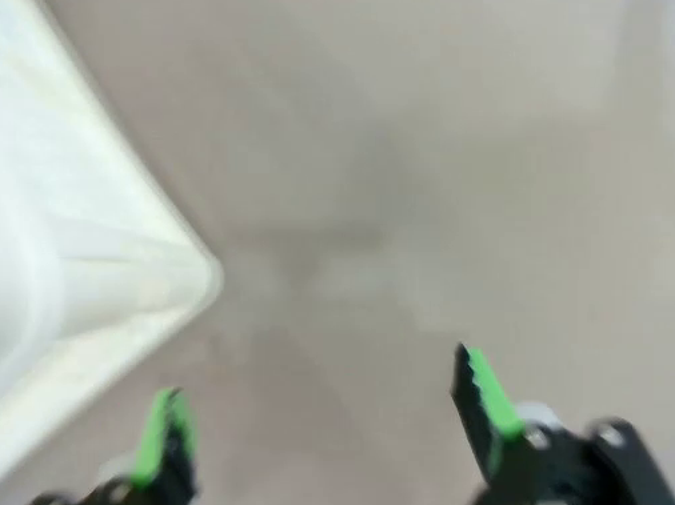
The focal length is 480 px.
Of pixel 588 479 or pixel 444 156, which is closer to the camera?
pixel 588 479

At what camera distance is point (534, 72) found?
25.6 cm

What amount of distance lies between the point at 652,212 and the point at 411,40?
181 millimetres

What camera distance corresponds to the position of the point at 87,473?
0.230 m

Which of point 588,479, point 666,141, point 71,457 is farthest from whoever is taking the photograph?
point 666,141

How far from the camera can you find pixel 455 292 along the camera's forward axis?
0.246m

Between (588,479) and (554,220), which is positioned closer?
(588,479)

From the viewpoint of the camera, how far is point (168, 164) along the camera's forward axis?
0.796 ft

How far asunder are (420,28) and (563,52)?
0.092m

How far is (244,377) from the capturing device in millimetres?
238

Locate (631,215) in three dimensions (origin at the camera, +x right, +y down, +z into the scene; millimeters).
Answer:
(178, -23, 253)

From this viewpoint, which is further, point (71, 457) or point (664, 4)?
point (664, 4)

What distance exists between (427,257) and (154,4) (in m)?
0.219

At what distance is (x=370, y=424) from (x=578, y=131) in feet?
0.675

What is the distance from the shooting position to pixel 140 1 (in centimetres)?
24.9

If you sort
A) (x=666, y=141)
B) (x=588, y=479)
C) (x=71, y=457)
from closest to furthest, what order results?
(x=588, y=479)
(x=71, y=457)
(x=666, y=141)

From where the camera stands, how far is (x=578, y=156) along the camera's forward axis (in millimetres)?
254

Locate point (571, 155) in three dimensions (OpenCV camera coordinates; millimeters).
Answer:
(136, -57, 254)

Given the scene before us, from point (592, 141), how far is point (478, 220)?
9.2 cm

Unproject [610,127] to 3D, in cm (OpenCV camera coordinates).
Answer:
(16.7, -7.8, 25.6)

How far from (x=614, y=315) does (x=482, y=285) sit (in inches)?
3.46

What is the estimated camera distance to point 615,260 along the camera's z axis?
9.89 inches

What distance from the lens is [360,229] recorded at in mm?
246
